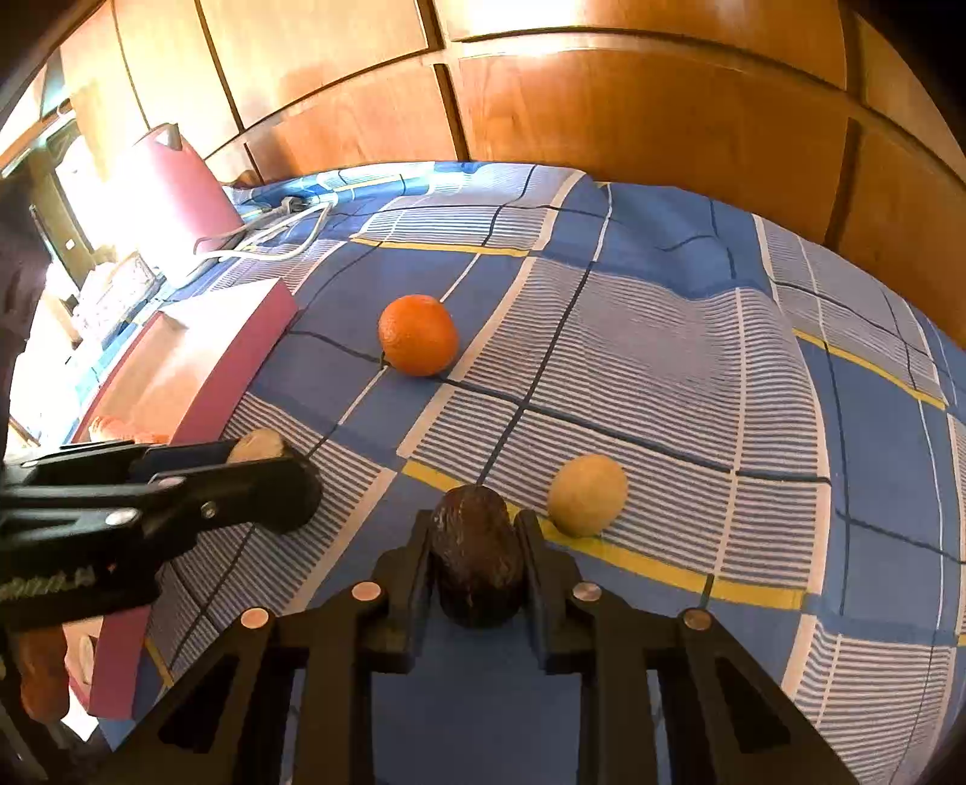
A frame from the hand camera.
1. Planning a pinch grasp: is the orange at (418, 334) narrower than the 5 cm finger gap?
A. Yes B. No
A
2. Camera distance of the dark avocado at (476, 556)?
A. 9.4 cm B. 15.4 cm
A
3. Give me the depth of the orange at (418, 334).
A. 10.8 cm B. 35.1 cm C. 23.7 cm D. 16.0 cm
D
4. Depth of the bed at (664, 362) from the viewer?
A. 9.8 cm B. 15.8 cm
B
